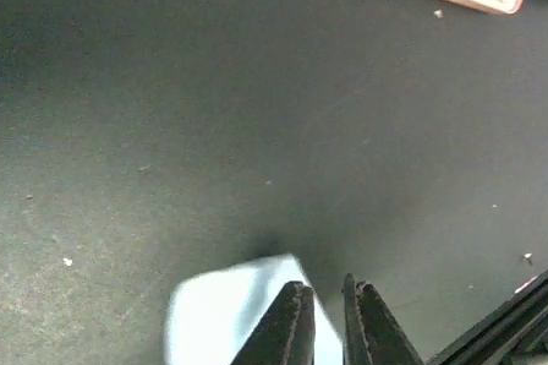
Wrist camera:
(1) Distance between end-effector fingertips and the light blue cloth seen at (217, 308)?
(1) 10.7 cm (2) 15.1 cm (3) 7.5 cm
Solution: (1) 10.7 cm
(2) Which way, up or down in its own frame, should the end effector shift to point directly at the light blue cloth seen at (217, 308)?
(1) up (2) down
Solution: (2) down
